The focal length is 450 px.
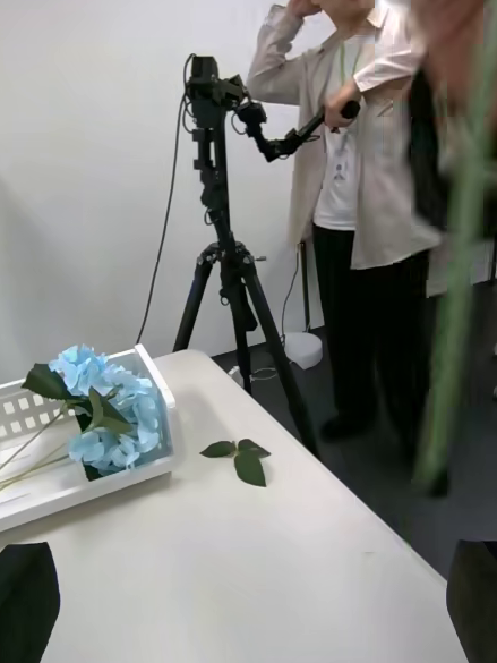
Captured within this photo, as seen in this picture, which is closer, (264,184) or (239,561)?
(239,561)

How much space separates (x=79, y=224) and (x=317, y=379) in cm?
144.2

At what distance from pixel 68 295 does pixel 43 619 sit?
90.46 inches

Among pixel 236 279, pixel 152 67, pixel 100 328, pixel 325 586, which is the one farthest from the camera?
pixel 100 328

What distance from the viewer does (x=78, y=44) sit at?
1.903 meters

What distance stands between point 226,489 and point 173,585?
16.3cm

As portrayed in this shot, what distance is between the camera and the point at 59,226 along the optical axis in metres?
2.104

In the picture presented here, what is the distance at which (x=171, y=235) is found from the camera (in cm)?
233.8

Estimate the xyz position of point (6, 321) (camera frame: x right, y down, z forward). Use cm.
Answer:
(-117.2, -5.0, 212.5)

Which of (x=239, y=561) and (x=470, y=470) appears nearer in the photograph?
(x=239, y=561)

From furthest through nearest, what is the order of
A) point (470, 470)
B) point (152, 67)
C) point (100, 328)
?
point (100, 328) → point (152, 67) → point (470, 470)

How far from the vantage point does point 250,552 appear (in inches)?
21.29

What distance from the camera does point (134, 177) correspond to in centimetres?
217.3

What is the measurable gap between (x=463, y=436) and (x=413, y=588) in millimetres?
1571

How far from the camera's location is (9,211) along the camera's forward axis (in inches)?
78.71

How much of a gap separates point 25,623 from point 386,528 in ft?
1.799

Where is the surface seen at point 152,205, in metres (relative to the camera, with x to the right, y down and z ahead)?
(-0.488, -0.638, 2.254)

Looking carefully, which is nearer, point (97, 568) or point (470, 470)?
point (97, 568)

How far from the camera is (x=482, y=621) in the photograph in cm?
8.5

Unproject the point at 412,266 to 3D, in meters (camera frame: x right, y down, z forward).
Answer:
(0.520, -0.205, 1.417)

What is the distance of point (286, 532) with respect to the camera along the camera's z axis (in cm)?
56.5

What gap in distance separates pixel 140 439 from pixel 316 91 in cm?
114.5

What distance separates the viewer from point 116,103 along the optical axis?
2.036 meters
